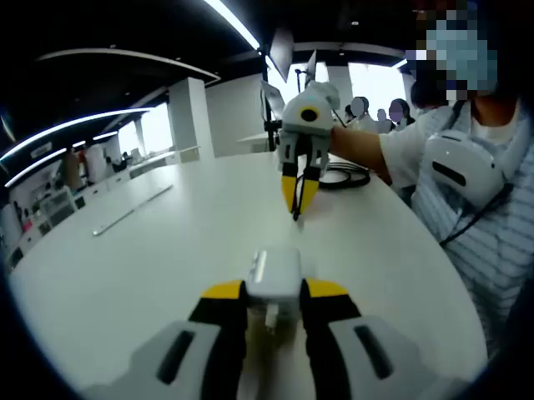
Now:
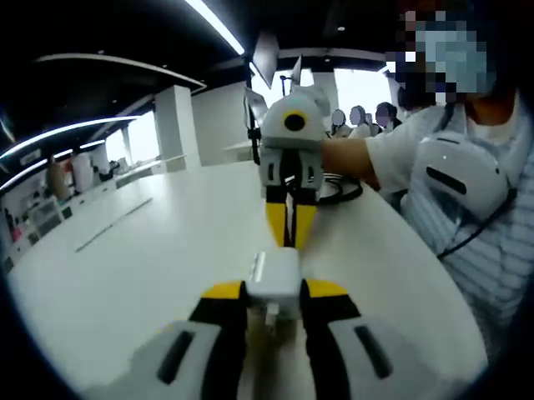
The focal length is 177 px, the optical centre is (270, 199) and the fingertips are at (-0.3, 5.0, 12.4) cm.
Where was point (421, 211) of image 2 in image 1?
[427, 202]
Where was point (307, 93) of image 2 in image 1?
[322, 90]
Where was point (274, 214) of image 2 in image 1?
[288, 189]
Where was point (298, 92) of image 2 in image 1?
[313, 89]
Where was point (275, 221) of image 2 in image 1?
[289, 197]
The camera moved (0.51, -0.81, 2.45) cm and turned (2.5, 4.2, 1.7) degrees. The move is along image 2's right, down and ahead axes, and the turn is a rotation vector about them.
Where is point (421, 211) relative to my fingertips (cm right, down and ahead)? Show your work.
Match in image 1: (427, 202)
Lens distortion: too large to triangulate
Depth ~ 18.5 cm
Right of the camera ~ 21.9 cm
Down from the camera ~ 1.7 cm
From the fingertips = (right, down, depth) - fingertips = (21.9, 1.7, 18.5) - (-0.3, 5.0, 12.4) = (22.2, -3.3, 6.1) cm
Between the fingers? no
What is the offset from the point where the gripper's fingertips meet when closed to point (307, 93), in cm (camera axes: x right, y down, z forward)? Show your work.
Match in image 1: (322, 90)
Lens distortion: too large to triangulate
Depth ~ 18.4 cm
Right of the camera ~ 4.5 cm
Down from the camera ~ -12.9 cm
From the fingertips = (right, down, depth) - fingertips = (4.5, -12.9, 18.4) - (-0.3, 5.0, 12.4) = (4.8, -17.9, 6.0) cm
Between the fingers? no
